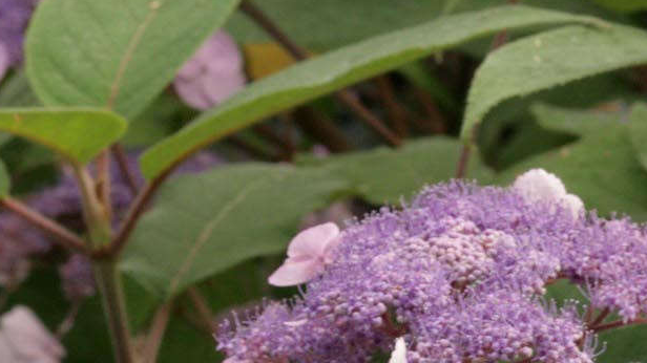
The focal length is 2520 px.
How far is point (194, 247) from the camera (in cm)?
73.0
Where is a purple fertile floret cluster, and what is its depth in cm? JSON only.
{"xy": [475, 292], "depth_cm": 51.4}
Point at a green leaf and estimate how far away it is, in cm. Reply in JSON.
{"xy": [339, 73], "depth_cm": 62.4}
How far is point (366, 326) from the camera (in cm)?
50.9
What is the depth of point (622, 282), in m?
0.523
